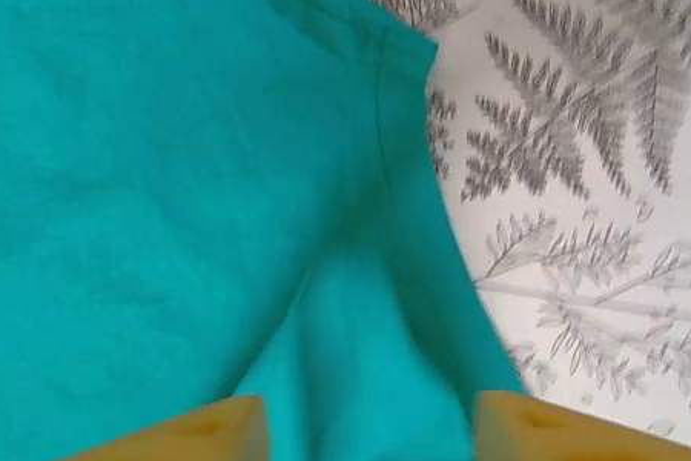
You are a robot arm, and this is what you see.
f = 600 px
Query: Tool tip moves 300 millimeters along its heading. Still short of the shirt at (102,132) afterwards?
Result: No
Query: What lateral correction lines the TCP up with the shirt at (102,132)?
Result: Left 90 millimeters
